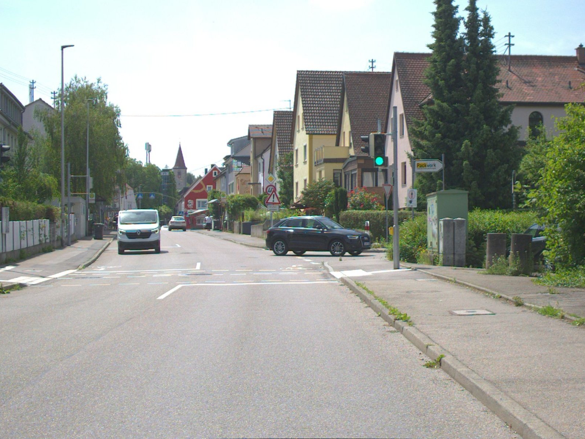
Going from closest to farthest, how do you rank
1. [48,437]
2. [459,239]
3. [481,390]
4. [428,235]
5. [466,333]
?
[48,437] < [481,390] < [466,333] < [459,239] < [428,235]

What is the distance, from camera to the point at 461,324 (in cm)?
1571

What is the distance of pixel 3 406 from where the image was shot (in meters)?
9.86

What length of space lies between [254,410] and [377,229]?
4708cm

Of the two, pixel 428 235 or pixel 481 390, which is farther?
pixel 428 235

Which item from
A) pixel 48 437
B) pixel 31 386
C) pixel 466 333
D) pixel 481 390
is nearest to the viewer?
pixel 48 437

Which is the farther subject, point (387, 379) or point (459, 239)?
point (459, 239)

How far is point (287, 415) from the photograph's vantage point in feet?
30.7

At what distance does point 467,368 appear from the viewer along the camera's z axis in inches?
444

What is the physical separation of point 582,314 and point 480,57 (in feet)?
143

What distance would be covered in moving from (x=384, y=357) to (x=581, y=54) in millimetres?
65099

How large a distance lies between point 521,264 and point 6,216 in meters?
19.0

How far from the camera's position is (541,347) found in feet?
42.0

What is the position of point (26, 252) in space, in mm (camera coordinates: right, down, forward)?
(-9295, 1148, 43914)

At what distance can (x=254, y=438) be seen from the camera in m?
8.39

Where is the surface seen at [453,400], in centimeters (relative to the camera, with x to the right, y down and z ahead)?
(129, 144, 1002)

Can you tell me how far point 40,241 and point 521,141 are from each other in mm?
23050

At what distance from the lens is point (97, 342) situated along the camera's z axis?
15.0m

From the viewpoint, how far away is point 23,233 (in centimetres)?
4336

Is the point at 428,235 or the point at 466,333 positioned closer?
the point at 466,333

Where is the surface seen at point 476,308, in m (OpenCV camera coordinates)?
(2.67, 1.28, 18.12)

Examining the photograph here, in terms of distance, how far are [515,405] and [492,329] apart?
5.79 metres

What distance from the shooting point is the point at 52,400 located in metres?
10.2
